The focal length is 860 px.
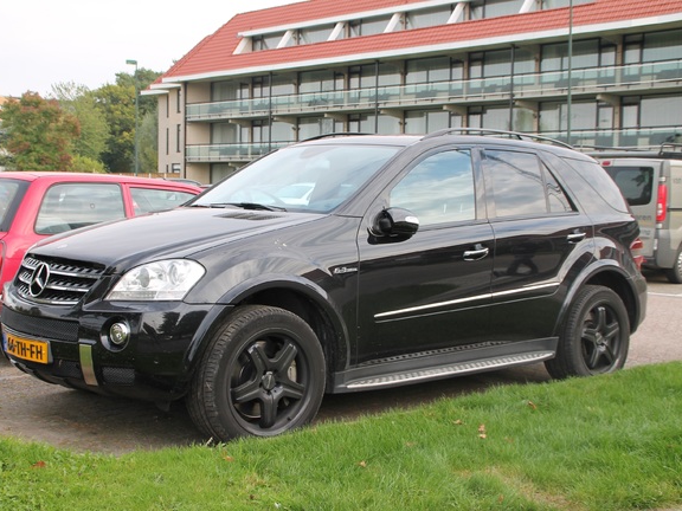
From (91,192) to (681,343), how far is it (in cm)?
577

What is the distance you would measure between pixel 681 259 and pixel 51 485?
1313 centimetres

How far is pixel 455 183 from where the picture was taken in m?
5.77

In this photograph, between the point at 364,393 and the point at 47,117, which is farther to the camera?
the point at 47,117

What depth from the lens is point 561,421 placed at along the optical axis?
187 inches

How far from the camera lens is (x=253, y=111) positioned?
5581cm

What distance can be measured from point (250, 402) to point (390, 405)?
1398mm

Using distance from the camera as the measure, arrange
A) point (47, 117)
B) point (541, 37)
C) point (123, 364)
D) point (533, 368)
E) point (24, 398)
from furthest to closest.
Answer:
point (47, 117), point (541, 37), point (533, 368), point (24, 398), point (123, 364)

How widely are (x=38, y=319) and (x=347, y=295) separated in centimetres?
169

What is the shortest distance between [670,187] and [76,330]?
11905mm

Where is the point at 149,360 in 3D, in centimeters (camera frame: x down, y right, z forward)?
(52, -95, 429)

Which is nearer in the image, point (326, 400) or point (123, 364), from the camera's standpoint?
point (123, 364)

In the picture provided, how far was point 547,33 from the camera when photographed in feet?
131

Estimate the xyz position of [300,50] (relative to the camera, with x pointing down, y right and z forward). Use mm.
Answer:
(-12495, -2485, 52406)

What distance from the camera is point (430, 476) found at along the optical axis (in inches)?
149

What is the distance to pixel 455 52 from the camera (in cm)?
4491

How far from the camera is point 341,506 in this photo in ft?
11.2

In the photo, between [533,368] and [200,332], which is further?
[533,368]

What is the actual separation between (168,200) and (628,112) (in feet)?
116

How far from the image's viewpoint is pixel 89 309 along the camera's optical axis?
441cm

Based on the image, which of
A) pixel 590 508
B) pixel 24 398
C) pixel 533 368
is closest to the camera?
pixel 590 508

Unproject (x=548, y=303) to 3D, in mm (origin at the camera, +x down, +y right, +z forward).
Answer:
(339, 1470, 6094)

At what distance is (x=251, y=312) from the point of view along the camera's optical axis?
4.52 m
